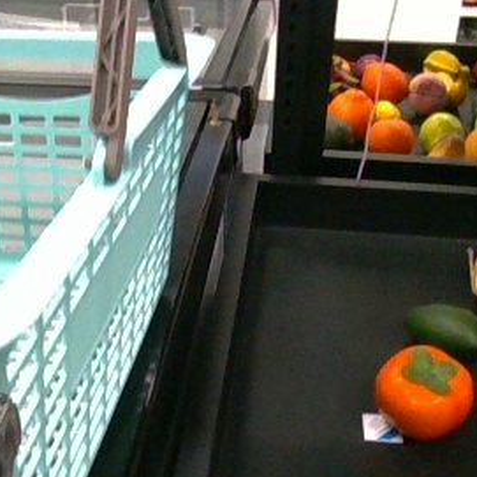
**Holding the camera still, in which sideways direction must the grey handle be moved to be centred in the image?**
Right

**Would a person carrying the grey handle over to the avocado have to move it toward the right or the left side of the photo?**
Right

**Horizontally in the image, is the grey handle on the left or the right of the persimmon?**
Left

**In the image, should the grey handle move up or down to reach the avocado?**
Down

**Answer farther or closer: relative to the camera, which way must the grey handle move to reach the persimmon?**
Farther

